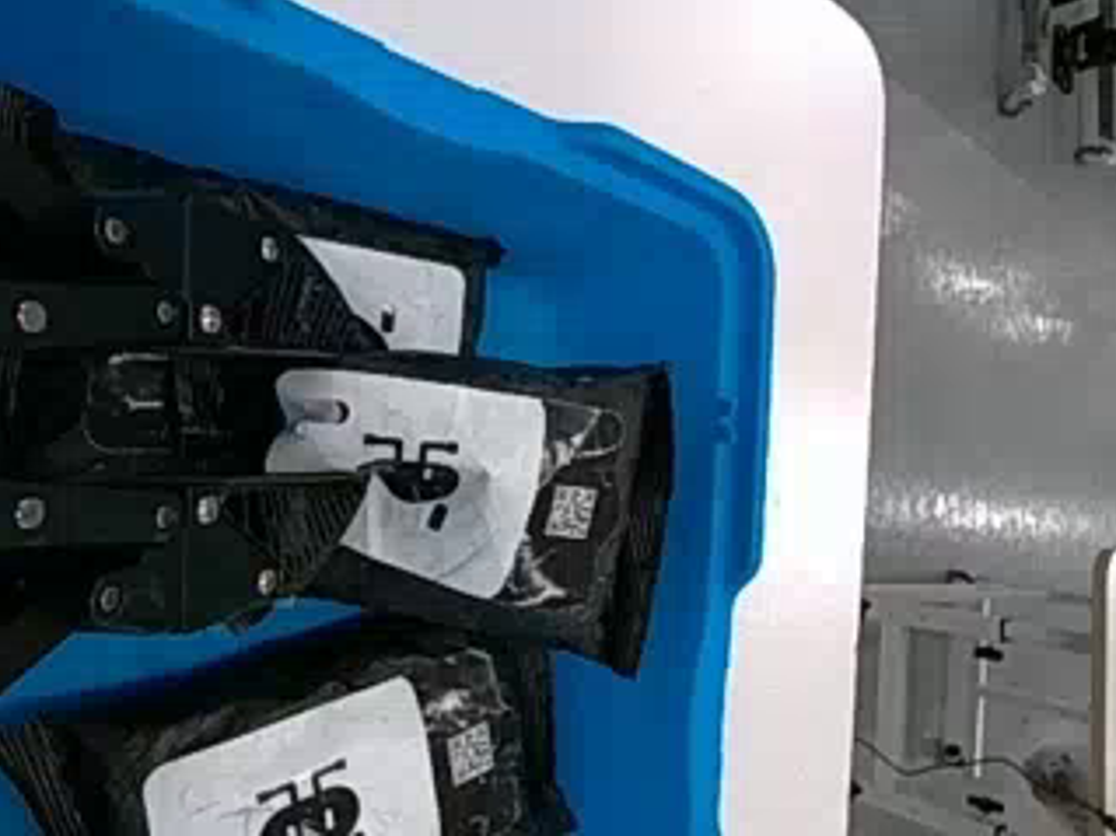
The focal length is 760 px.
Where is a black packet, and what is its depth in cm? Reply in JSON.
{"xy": [365, 732], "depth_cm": 20.4}
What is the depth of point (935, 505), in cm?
206.1
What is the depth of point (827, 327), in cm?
39.9
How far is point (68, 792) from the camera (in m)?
0.175
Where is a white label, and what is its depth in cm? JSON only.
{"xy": [327, 774], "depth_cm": 19.7}
